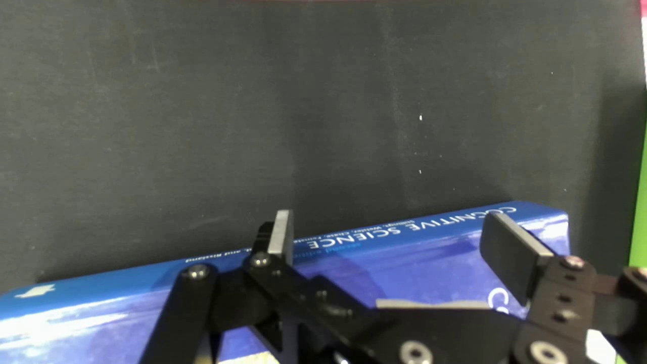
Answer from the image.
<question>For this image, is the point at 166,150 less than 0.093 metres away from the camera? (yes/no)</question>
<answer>No</answer>
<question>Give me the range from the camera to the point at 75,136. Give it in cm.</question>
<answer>17.1 centimetres</answer>
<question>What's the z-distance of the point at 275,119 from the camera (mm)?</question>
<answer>190 millimetres</answer>
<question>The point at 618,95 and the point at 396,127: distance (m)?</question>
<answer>0.152 metres</answer>
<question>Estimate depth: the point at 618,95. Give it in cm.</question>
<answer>23.4 centimetres</answer>
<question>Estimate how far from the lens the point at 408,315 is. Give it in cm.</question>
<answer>9.3 centimetres</answer>
